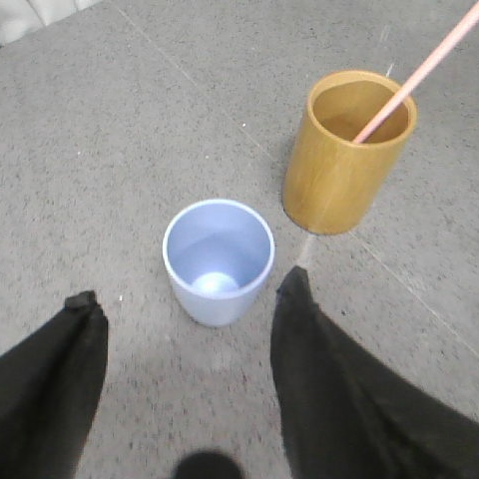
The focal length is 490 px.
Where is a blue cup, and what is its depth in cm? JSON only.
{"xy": [219, 261], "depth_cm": 42.2}
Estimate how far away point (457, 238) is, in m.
0.46
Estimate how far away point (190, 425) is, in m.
0.38
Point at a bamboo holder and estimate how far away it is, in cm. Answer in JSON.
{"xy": [345, 164], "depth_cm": 36.6}
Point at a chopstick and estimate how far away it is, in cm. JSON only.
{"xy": [421, 69], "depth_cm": 32.5}
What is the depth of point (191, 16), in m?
0.63
